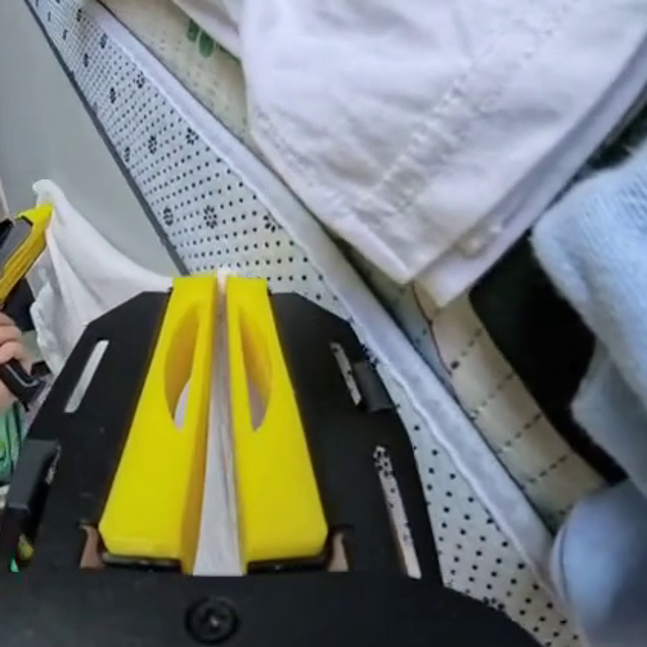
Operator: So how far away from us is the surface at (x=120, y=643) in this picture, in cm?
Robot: around 4.1 centimetres
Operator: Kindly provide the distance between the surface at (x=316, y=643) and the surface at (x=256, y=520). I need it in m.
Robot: around 0.023 metres
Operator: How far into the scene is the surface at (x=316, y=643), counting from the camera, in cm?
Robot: around 4.6 centimetres
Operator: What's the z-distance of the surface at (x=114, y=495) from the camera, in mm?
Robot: around 62 millimetres
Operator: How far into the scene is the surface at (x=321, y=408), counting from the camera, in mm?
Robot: around 84 millimetres
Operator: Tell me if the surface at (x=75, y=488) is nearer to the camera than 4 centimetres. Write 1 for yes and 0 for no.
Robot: 0
